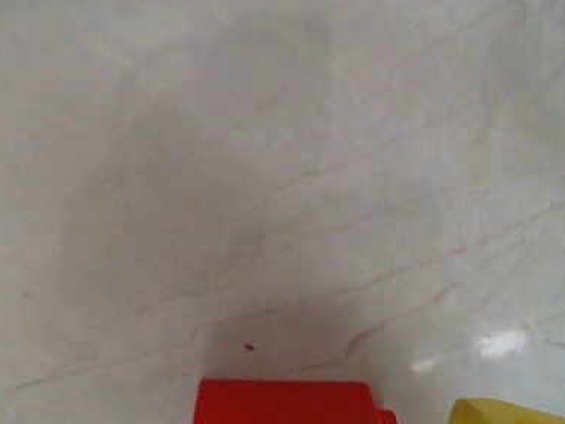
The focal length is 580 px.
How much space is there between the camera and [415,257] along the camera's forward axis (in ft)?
0.424

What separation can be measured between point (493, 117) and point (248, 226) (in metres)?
0.054

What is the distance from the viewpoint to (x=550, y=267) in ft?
0.430

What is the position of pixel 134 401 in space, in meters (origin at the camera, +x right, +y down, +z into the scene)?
(-0.035, 0.045, 0.134)

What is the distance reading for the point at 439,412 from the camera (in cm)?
13.8

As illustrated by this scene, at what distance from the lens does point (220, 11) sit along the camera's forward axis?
11.6 cm

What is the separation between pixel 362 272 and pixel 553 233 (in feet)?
0.130

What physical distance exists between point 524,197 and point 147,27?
8.5 cm

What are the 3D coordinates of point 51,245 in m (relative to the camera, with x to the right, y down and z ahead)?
(-0.052, 0.008, 0.125)

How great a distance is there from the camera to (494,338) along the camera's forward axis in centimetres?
13.4

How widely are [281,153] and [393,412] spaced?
6.3 centimetres

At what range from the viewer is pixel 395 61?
0.120 meters

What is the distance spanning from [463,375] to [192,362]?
0.199ft

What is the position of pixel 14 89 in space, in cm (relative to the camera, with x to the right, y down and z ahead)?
(-5.7, -2.6, 11.7)

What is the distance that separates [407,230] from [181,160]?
0.050m

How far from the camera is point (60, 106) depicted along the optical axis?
4.64 inches

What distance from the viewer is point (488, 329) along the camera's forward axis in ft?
0.439

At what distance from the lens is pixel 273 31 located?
0.117m
